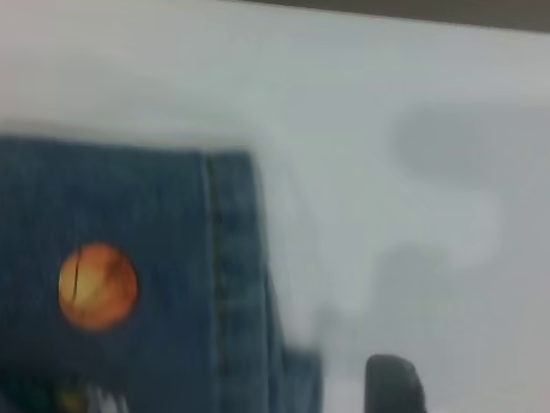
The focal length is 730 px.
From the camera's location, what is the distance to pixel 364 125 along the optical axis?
294 millimetres

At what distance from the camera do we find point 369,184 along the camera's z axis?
0.292 meters

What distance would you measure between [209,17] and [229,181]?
0.070m

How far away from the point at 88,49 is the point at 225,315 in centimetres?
12.3

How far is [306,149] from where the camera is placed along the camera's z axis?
29.5 centimetres

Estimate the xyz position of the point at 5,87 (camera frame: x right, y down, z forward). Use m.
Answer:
(-0.111, -0.049, 0.305)

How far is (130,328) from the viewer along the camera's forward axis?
282mm

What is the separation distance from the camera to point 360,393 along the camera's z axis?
0.286 m

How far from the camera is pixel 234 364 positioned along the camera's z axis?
279mm

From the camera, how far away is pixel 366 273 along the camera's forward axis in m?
0.289

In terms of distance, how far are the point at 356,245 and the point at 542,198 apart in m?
0.075

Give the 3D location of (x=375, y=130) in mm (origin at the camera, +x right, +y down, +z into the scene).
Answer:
(40, -31, 293)

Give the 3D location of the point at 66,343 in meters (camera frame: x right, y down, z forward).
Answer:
(-0.080, 0.053, 0.283)

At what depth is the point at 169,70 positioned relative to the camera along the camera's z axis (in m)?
0.301

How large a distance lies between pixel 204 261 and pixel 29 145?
0.086m

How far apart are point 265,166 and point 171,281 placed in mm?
60

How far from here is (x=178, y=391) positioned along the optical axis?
0.910 feet
